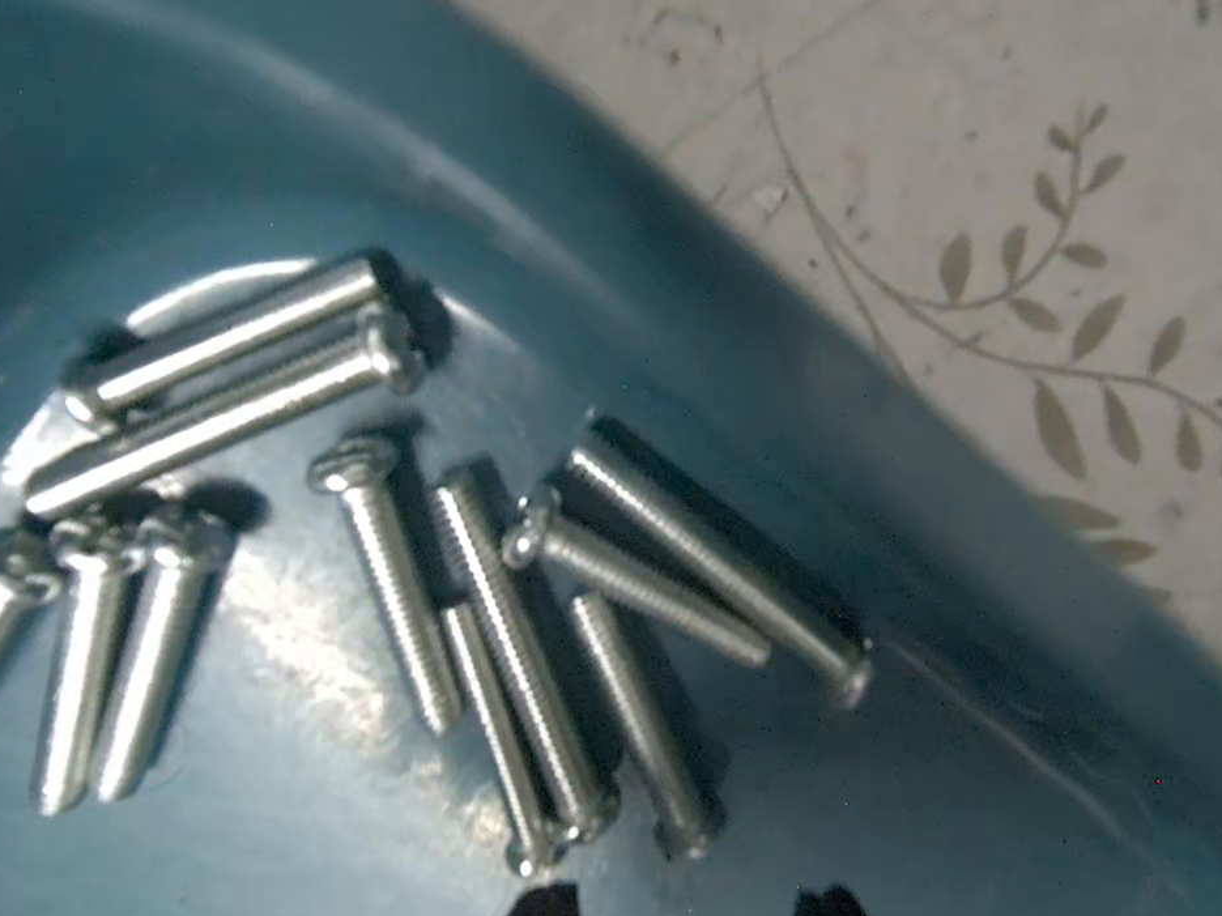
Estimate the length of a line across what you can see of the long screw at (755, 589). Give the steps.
Real size ≈ 4.6 cm
Endpoints: (582, 437), (866, 687)
Size in the image = √((866 - 582)² + (687 - 437)²) = 378 px
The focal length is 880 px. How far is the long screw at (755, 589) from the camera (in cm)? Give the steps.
Distance from the camera = focal length · real size / size in the image = 880 · 4.6 / 378 = 10.7 cm
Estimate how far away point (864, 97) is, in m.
0.10
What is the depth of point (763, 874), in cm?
11.7
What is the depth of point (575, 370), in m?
0.10
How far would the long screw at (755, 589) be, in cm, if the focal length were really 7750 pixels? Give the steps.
Distance from the camera = focal length · real size / size in the image = 7750 · 4.6 / 378 = 94.3 cm
